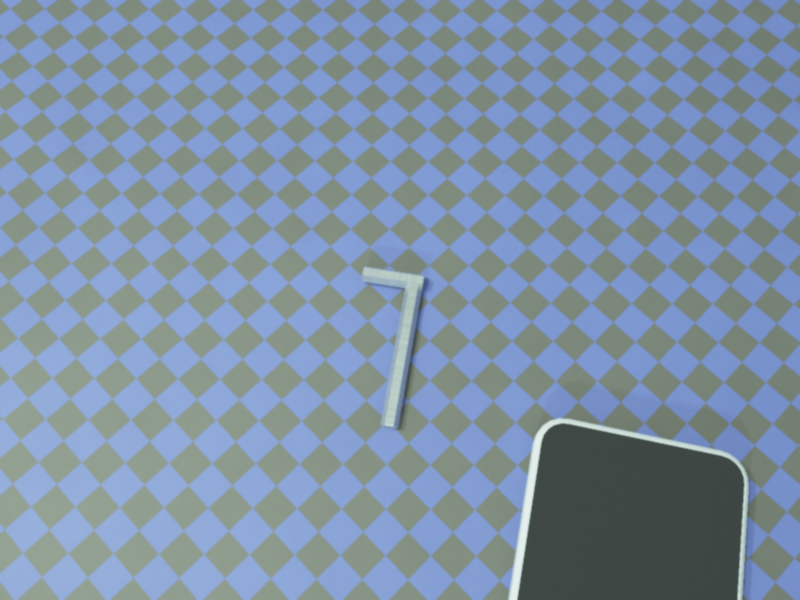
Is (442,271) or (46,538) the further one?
(442,271)

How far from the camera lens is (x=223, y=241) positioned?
332mm

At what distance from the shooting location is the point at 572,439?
0.964ft

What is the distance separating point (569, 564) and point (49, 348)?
0.208 m

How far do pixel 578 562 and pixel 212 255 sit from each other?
180mm

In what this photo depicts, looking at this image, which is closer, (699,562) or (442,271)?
(699,562)

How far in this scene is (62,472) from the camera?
0.978ft

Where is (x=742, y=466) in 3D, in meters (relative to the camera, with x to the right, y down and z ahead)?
(0.122, 0.059, 0.292)

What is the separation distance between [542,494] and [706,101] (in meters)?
0.188

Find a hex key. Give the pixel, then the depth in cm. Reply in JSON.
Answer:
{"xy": [402, 336], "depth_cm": 31.1}

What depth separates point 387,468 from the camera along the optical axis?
299mm

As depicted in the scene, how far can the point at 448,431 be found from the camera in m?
0.303

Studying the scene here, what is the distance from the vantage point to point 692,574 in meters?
0.277

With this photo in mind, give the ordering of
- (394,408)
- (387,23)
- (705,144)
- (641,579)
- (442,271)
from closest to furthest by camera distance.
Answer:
(641,579) → (394,408) → (442,271) → (705,144) → (387,23)

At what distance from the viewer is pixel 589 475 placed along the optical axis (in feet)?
0.949

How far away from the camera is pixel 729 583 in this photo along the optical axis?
0.276 m

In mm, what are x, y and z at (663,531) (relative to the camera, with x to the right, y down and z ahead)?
(90, 79, 282)

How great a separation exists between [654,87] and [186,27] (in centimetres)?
21.0
